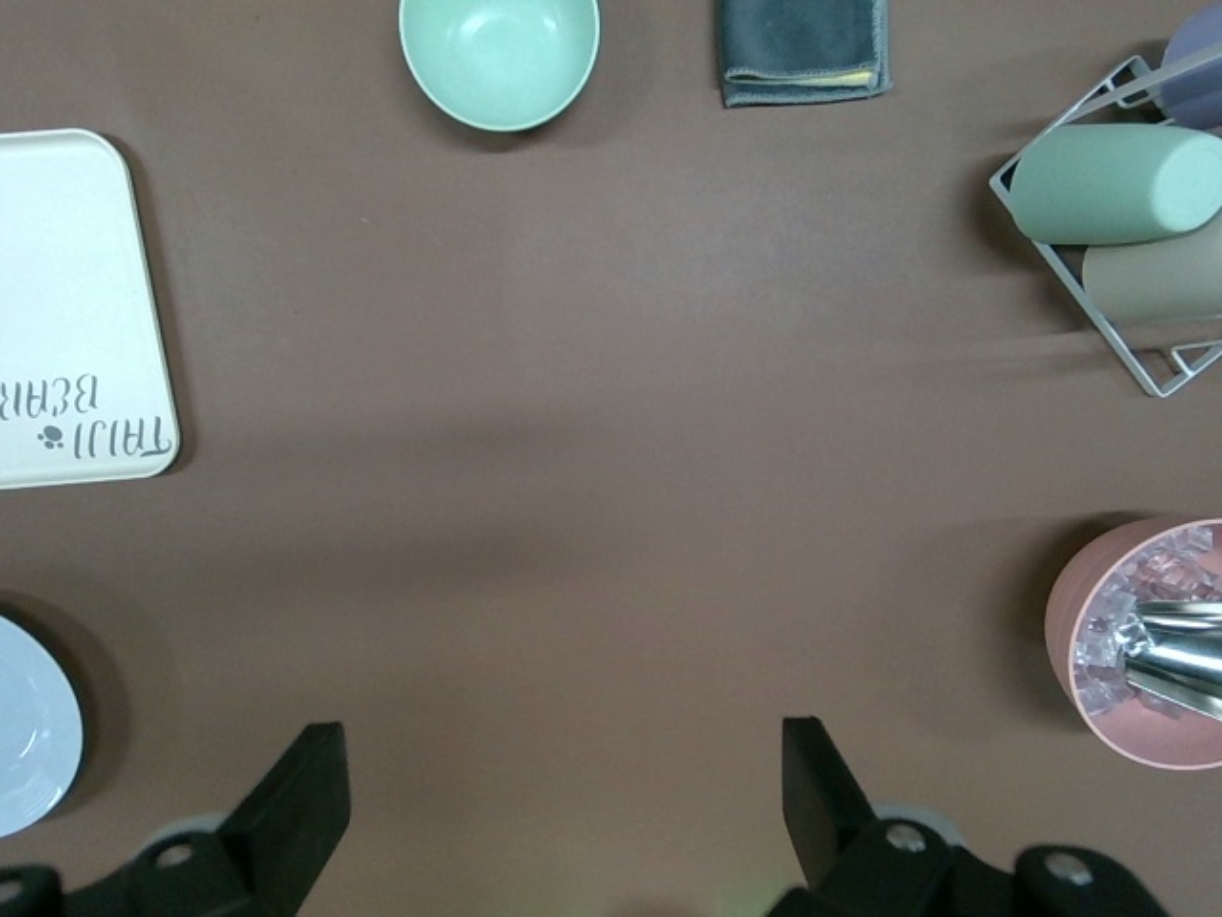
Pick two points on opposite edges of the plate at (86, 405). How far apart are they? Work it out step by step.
Physical size ≈ 26.8 cm
Opposite edges: (89, 132), (89, 480)
Size in pixels = 480 − 132 = 348 px
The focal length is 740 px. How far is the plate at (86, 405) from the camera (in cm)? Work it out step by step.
Depth = focal length × physical size ÷ size in pixels = 740 × 26.8 ÷ 348 = 57.0 cm
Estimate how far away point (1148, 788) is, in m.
0.651
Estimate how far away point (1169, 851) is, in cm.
66.2
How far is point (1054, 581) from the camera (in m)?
0.616
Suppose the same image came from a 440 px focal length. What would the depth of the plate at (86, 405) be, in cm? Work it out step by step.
Depth = focal length × physical size ÷ size in pixels = 440 × 26.8 ÷ 348 = 33.9 cm
